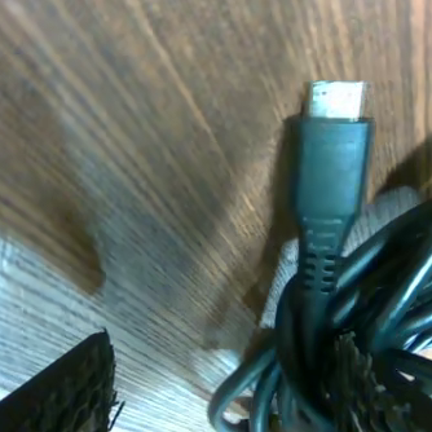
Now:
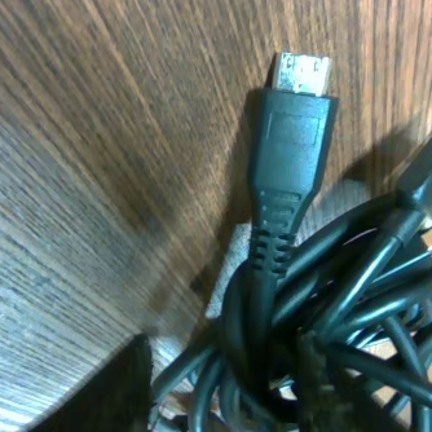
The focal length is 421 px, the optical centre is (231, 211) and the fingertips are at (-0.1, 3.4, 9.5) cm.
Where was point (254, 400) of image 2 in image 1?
[310, 407]
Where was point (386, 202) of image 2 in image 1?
out of view
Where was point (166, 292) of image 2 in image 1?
[228, 303]
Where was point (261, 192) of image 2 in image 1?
[304, 217]
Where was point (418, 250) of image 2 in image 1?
out of view
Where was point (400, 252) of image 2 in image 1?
out of view
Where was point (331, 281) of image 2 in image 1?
[381, 287]
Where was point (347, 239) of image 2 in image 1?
[393, 249]
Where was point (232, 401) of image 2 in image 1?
[290, 406]
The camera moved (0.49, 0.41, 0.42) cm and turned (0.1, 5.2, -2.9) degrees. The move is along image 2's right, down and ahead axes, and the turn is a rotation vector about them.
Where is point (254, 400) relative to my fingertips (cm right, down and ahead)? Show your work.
Same point in image 1: (310, 407)
Lens distortion: small
With the camera's turn undone = (310, 407) rotated by (-0.1, -5.2, 2.9) degrees = (261, 408)
Parallax in y = 408 - 400 = 8 px, too small to triangulate
Depth by eye: about 10.6 cm
Right of the camera = (x - centre x) * depth / focal length = (254 - 231) * 10.6 / 421 = 0.6 cm
Down from the camera = (y - centre y) * depth / focal length = (400 - 211) * 10.6 / 421 = 4.8 cm
Offset = (right, down, depth) - fingertips = (0.6, 4.8, 10.6) - (-0.1, 3.4, 9.5) = (0.7, 1.4, 1.1) cm
Between the fingers? maybe
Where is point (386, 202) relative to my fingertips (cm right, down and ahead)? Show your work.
Same point in image 1: out of view, so can't triangulate
Depth by eye: about 10.6 cm
Right of the camera = (x - centre x) * depth / focal length = (386 - 231) * 10.6 / 421 = 3.9 cm
Down from the camera = (y - centre y) * depth / focal length = (202 - 211) * 10.6 / 421 = -0.2 cm
Offset = (right, down, depth) - fingertips = (3.9, -0.2, 10.6) - (-0.1, 3.4, 9.5) = (4.0, -3.6, 1.1) cm
Between the fingers? no
